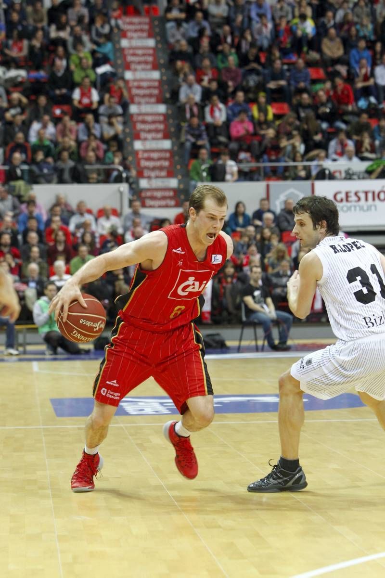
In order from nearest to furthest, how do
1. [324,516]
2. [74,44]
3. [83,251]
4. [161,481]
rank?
[324,516], [161,481], [83,251], [74,44]

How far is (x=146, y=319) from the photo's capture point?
5.21m

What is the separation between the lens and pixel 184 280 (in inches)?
200

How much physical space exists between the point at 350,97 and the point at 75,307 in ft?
56.1

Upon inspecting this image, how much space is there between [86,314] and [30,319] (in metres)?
10.5

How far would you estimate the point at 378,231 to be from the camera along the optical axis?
18.1 metres

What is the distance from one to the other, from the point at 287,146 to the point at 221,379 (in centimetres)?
936

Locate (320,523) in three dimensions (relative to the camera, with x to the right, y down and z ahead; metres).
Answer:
(0.68, 1.26, 4.47)

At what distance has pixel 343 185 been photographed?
17.7 metres

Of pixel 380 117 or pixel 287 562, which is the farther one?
pixel 380 117

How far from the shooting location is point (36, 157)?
1753 centimetres

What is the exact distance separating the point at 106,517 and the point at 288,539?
1048 millimetres

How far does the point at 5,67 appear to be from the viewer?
1992cm

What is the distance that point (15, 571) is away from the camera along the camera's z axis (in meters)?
3.71

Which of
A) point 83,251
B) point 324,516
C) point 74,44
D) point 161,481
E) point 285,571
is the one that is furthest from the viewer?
point 74,44

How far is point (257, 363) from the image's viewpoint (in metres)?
12.5

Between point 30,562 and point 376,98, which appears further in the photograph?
point 376,98

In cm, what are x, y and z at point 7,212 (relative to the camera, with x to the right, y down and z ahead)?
(-353, -146, 1598)

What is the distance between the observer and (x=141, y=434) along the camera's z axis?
7.23 m

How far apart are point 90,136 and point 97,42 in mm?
3871

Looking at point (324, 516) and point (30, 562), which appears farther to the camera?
point (324, 516)

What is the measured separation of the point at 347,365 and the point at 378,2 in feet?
67.8

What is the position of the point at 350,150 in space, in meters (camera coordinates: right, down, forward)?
(3.51, -3.09, 18.62)
